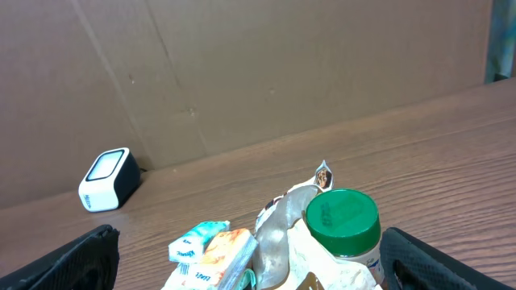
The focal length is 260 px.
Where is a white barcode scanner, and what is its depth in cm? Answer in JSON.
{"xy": [110, 184], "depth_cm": 51.8}
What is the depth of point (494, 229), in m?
0.27
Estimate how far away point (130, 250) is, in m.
0.41
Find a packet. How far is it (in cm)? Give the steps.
Pixel: (187, 246)
Opposite edges: (171, 261), (229, 221)
Apparent size = √((229 − 171)² + (261 − 221)²) = 70 px
Physical size ≈ 8.8 cm
Depth = focal length × physical size ÷ apparent size = 260 × 8.8 ÷ 70 = 32.7 cm
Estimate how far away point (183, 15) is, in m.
0.52
